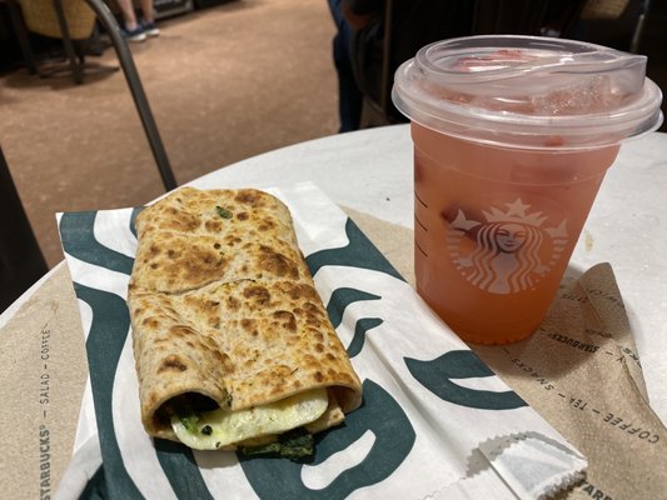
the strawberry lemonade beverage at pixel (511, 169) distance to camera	0.334 m
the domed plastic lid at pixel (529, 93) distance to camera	0.329 m
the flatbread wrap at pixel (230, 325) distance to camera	0.360 m
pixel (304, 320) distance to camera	0.364 m
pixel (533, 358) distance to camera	0.379 m
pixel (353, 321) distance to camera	0.385 m
